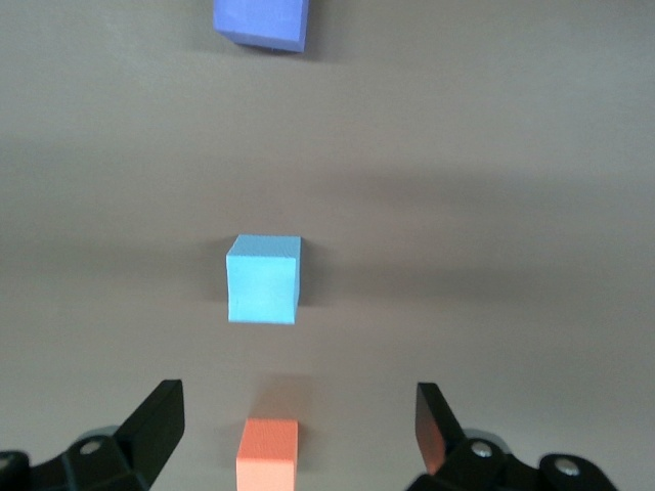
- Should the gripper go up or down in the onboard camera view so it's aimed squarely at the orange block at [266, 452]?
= down
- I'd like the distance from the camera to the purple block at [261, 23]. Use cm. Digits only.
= 27
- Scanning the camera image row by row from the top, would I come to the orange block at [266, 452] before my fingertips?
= no
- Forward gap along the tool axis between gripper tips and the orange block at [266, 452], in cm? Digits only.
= 23
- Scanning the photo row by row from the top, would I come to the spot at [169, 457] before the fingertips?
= no
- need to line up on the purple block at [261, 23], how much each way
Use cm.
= left by 4, then up by 20
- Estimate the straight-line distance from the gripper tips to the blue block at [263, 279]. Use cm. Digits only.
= 18
